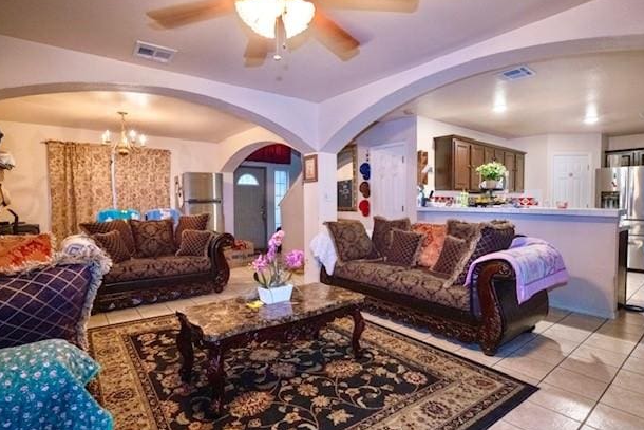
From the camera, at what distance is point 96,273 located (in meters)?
1.68

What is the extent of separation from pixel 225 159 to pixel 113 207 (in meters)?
2.31

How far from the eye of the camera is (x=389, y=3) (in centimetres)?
218

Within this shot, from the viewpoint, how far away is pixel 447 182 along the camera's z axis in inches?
216

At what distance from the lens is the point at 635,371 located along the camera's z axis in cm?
236

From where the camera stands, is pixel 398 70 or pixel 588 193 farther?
pixel 588 193

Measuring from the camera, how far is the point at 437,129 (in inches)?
222

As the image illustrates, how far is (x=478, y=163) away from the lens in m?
5.86

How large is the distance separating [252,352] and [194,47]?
2.61m

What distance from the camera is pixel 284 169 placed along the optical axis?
9.35m

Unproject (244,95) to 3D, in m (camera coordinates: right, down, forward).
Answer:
(-0.92, -1.42, 4.08)

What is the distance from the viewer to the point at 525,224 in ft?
13.3

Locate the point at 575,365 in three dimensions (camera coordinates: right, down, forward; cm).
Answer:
(184, 108, 246)

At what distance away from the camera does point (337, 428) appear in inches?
70.6

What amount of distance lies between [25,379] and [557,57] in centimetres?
420

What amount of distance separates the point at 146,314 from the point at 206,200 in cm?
357

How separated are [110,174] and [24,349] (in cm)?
601

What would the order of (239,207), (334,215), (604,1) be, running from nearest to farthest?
1. (604,1)
2. (334,215)
3. (239,207)

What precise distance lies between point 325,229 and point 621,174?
5.64m

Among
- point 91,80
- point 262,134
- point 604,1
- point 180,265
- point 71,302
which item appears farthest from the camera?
point 262,134

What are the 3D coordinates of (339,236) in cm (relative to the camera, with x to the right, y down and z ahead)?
(20, 24, 395)
